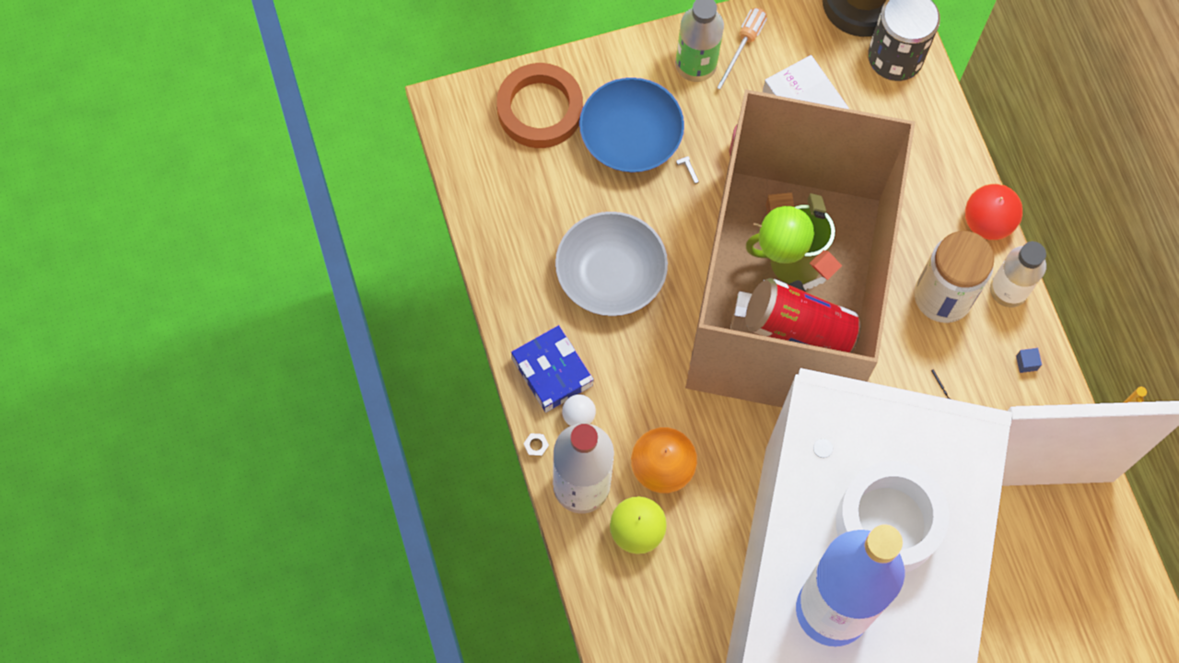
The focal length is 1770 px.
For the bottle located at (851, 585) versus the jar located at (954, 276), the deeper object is the jar.
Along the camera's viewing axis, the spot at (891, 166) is 2.15 meters out.
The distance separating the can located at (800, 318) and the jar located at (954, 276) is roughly 0.20 meters.
